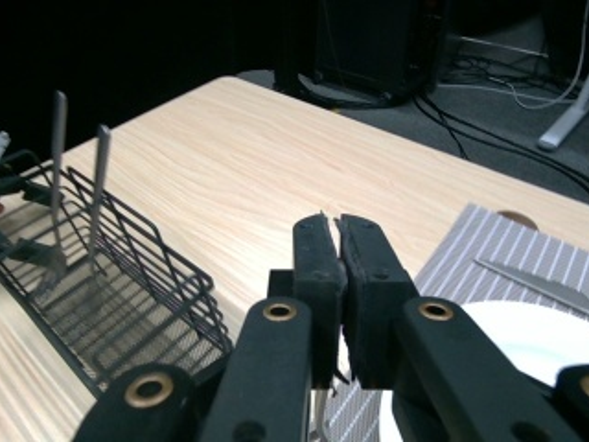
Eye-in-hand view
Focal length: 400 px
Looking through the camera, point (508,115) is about 177 centimeters away.
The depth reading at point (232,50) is 155 centimeters.
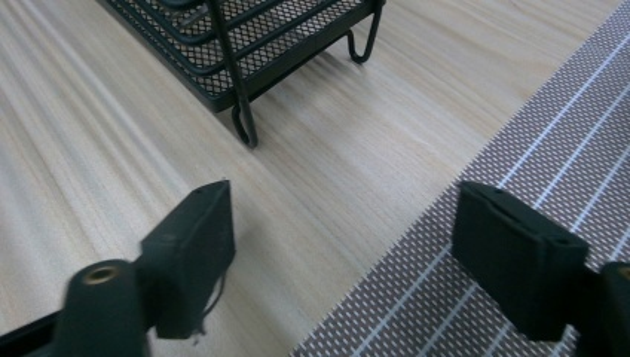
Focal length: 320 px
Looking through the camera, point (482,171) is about 12 centimeters away.
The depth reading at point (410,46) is 15 centimeters.
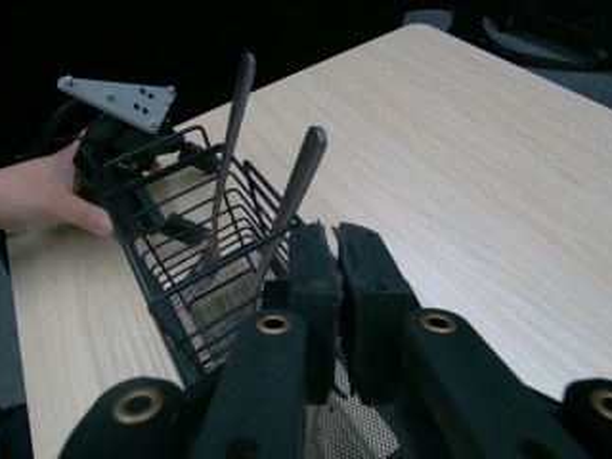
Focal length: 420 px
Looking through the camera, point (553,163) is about 40 centimeters away.
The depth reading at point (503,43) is 166 centimeters.
